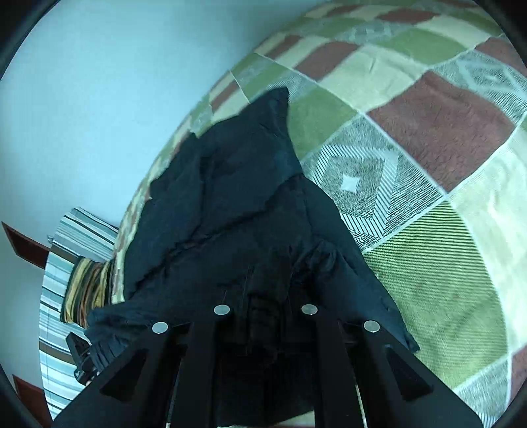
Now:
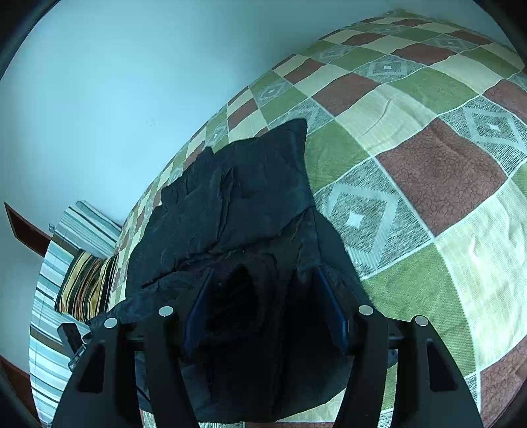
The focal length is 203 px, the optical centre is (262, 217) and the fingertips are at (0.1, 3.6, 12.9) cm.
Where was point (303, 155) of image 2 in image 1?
[285, 121]
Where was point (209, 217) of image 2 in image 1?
[190, 202]
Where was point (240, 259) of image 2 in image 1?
[224, 243]
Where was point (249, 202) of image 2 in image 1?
[230, 180]
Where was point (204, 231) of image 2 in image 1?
[186, 218]
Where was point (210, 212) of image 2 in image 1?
[191, 196]
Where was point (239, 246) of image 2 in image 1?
[222, 229]
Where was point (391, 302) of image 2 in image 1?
[404, 278]
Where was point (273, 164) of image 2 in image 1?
[254, 135]
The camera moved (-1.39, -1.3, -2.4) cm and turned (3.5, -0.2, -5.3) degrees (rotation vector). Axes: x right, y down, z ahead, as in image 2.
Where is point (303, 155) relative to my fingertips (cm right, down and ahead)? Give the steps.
Same point in image 1: (285, 121)
Lens distortion: too large to triangulate
Estimated depth ≈ 21.4 cm
Right of the camera ≈ 4.5 cm
Down from the camera ≈ -6.9 cm
Offset = (right, down, depth) − fingertips = (4.5, -6.9, 21.4) − (0.1, 3.6, 12.9) = (4.4, -10.5, 8.5) cm
If I closed now, would that point be between the fingertips? no
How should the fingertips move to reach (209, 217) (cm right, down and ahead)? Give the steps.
Same point in image 1: (190, 202)
Lens distortion: too large to triangulate
Estimated depth ≈ 25.2 cm
Right of the camera ≈ -6.8 cm
Down from the camera ≈ 0.0 cm
Offset = (right, down, depth) − fingertips = (-6.8, 0.0, 25.2) − (0.1, 3.6, 12.9) = (-6.9, -3.6, 12.3) cm
If I closed now, would that point be between the fingertips? no
